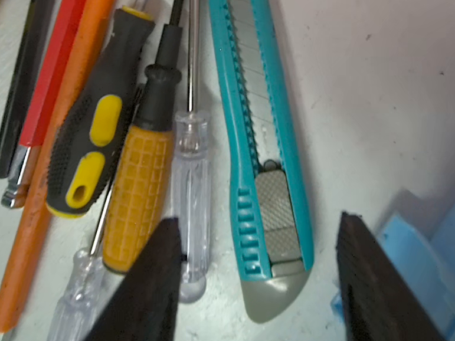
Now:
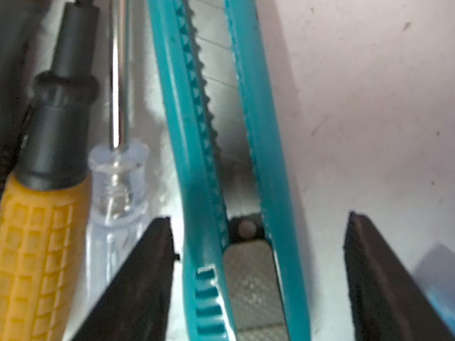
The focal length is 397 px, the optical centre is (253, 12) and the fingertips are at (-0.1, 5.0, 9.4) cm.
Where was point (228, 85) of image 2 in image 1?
[258, 72]
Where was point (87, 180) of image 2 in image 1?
[173, 129]
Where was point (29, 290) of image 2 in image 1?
[142, 191]
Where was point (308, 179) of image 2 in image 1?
[310, 137]
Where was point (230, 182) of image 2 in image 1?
[260, 135]
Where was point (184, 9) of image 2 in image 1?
[231, 26]
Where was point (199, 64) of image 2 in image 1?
[240, 59]
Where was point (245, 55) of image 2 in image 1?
[268, 54]
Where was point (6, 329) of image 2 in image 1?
[127, 215]
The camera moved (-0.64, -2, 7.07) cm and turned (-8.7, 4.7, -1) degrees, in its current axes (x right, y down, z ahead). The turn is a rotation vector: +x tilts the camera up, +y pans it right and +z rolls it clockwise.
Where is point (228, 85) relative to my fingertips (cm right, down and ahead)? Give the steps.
In image 1: (258, 72)
Lens distortion: small
Without the rotation = (258, 72) rotated by (8.7, -4.7, 1) degrees = (225, 11)
Disparity in y = 11 − 85 = -74 px
Pixels from centre = 11 − 12 = -1 px
Depth = (focal length × move down − pixels from centre × move ahead) ÷ disparity = (397 × (-2) − (-1) × 7.07) ÷ (-74) = (-794 − (-7.07)) ÷ (-74) = -786.93 ÷ (-74) = 10.6 cm
Right of the camera ≈ -0.7 cm
Down from the camera ≈ 1.8 cm
From the fingertips = (right, down, depth) − fingertips = (-0.7, 1.8, 10.6) − (-0.1, 5.0, 9.4) = (-0.6, -3.2, 1.2) cm
If I closed now, would that point be between the fingertips? no
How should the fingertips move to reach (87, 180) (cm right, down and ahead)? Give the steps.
In image 1: (173, 129)
Lens distortion: small
Without the rotation = (173, 129) rotated by (8.7, -4.7, 1) degrees = (140, 66)
Disparity in y = 66 − 180 = -114 px
Pixels from centre = 66 − 12 = 54 px
Depth = (focal length × move down − pixels from centre × move ahead) ÷ disparity = (397 × (-2) − 54 × 7.07) ÷ (-114) = (-794 − 381.78) ÷ (-114) = -1175.78 ÷ (-114) = 10.3 cm
Right of the camera ≈ -4.4 cm
Down from the camera ≈ 4.1 cm
From the fingertips = (right, down, depth) − fingertips = (-4.4, 4.1, 10.3) − (-0.1, 5.0, 9.4) = (-4.3, -0.9, 0.9) cm
If I closed now, would that point be between the fingertips? maybe
